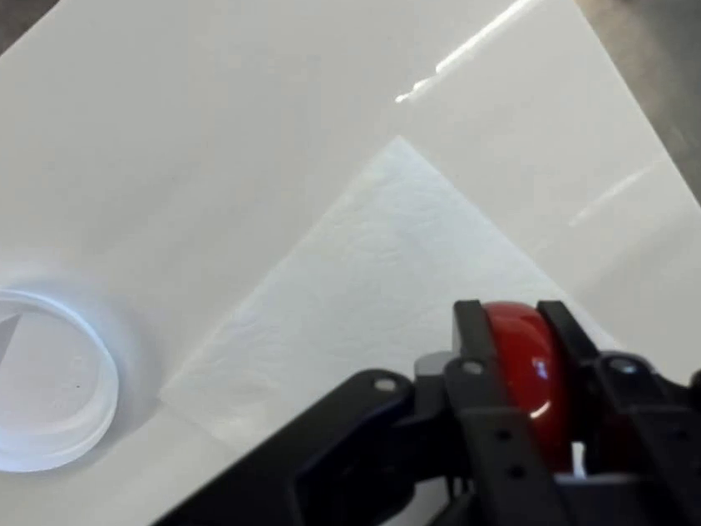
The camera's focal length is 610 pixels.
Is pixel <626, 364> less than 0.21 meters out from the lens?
yes

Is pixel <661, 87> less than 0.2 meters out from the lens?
no

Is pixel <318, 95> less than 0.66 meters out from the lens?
yes

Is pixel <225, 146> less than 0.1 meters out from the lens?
no

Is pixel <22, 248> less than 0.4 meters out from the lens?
yes

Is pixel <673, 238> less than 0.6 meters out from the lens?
yes

